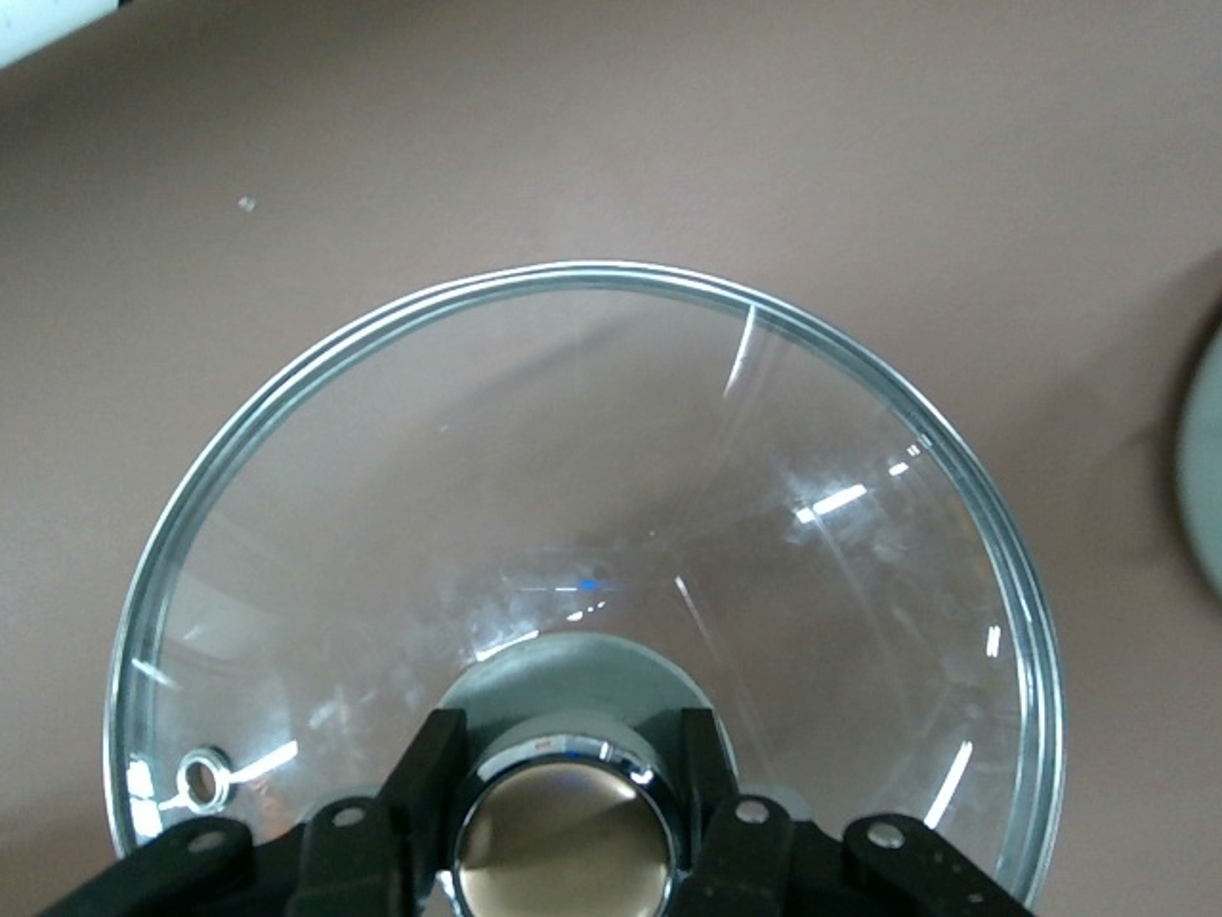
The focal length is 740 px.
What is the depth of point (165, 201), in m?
0.365
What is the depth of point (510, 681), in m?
0.158
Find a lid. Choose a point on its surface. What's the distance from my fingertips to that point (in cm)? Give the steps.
Where the fingertips would meet: pixel (570, 746), depth ≈ 16.4 cm
Lid: pixel (642, 453), depth ≈ 32.8 cm
Forward = object depth − fingertip depth = 32.8 − 16.4 = 16.4 cm
Right of the fingertips ≈ 2.2 cm
Down from the fingertips ≈ -6.8 cm
Total distance = √(forward² + right² + down²) = √(16.4² + 2.2² + (-6.8)²) = 17.9 cm
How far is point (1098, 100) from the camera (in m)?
0.348
